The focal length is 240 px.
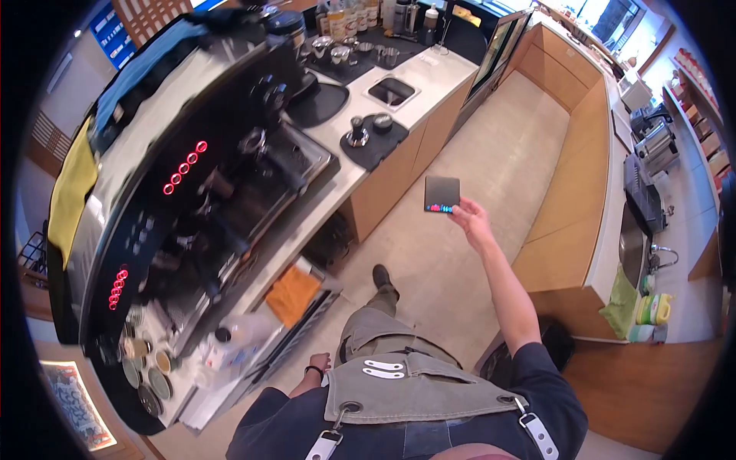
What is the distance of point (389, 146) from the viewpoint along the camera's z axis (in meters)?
0.70

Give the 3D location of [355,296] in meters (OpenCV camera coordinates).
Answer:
(-0.133, 0.389, 1.373)

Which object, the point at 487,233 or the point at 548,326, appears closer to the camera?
the point at 487,233

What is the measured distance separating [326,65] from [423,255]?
120.6cm

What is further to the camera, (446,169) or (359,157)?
(446,169)

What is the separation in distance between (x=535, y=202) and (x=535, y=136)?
2.759 ft

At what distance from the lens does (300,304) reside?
2.034ft

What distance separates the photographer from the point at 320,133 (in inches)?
27.49

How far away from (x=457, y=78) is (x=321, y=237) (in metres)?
0.96

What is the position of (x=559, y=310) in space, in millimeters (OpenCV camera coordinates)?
(799, 344, 763)

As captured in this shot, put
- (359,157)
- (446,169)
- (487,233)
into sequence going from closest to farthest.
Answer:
(487,233), (359,157), (446,169)

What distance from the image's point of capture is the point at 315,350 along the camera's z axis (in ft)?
3.85

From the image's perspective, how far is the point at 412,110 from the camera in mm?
725

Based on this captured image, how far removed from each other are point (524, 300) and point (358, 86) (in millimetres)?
846

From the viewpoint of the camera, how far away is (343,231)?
1.19 m

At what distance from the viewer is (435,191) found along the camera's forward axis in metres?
0.60

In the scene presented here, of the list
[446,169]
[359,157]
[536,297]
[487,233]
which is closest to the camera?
[487,233]

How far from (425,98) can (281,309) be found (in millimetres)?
850

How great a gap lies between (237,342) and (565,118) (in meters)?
3.42

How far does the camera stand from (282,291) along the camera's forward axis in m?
0.64

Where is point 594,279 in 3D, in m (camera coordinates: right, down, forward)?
(0.816, 0.181, 0.587)

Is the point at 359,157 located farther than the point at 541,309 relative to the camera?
No

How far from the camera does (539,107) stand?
198.8 centimetres
